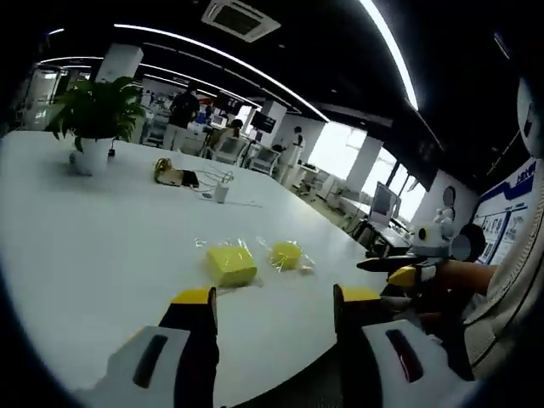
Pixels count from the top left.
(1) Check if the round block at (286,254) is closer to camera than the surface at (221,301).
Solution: No.
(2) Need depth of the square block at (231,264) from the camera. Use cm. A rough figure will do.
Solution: About 32 cm.
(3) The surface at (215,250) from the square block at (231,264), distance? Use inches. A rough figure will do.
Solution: About 2 in.
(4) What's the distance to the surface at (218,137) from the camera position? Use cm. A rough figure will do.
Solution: About 266 cm.
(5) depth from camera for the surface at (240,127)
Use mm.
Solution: About 2709 mm.
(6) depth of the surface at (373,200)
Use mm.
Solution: About 963 mm.
